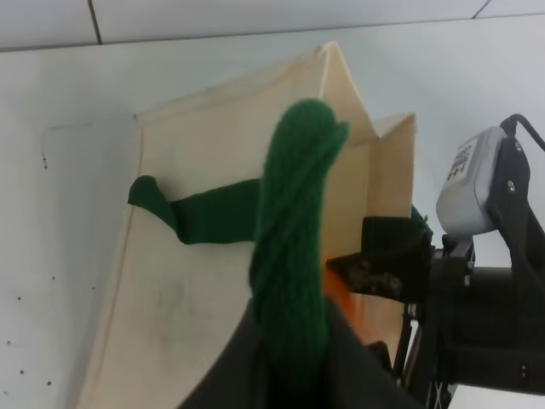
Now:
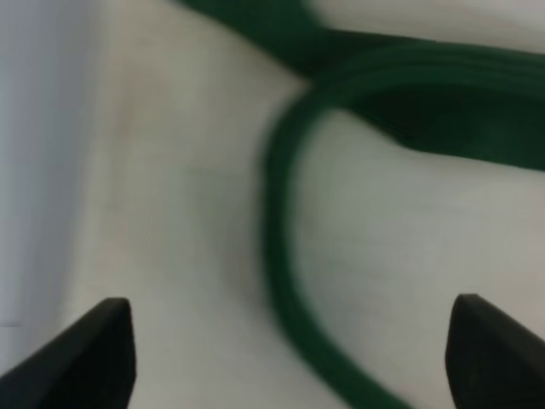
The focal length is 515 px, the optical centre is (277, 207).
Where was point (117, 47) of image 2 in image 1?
[134, 229]
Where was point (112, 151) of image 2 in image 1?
[124, 281]
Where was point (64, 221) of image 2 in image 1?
[91, 320]
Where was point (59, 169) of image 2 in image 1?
[94, 290]
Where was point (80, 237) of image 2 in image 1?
[99, 330]
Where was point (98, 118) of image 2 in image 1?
[119, 264]
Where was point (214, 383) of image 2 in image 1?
out of view
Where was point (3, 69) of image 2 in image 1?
[74, 239]
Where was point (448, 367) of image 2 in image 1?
on the gripper
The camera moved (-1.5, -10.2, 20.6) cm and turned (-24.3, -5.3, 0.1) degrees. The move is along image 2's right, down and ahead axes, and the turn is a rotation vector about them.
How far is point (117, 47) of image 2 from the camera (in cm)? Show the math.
Same point in image 1: (134, 229)
Lens distortion: small
Corrected for the turn = (134, 229) rotated by (24.3, 5.3, -0.1) degrees = (176, 3)
Shift in x = 176 − 117 = 59 px
Pixels from centre = 176 − 277 = -101 px
Depth = (focal length × move right − pixels from centre × move ahead) ÷ shift = (515 × (-1.5) − (-101) × 20.6) ÷ 59 = (-772.5 − (-2080.6)) ÷ 59 = 1308.1 ÷ 59 = 22.2 cm
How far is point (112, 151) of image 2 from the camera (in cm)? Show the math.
Same point in image 1: (124, 281)
Lens distortion: small
Corrected for the turn = (124, 281) rotated by (24.3, 5.3, -0.1) degrees = (171, 59)
Shift in y = 59 − 151 = -92 px
Pixels from centre = 59 − 207 = -148 px
Depth = (focal length × move down − pixels from centre × move ahead) ÷ shift = (515 × (-10.2) − (-148) × 20.6) ÷ (-92) = (-5253 − (-3048.8)) ÷ (-92) = -2204.2 ÷ (-92) = 24.0 cm
